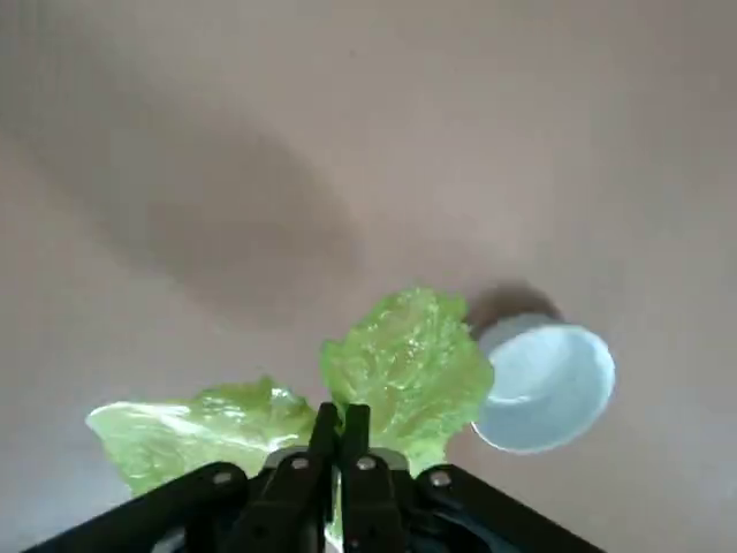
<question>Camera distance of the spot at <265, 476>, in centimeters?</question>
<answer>10.8</answer>
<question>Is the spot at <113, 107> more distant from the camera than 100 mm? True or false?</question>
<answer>True.</answer>
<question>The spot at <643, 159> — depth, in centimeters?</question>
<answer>33.4</answer>
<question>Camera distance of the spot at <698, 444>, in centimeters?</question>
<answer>46.4</answer>
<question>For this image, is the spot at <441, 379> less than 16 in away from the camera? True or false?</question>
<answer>True.</answer>
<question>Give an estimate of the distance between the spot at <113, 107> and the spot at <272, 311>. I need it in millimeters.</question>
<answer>171</answer>
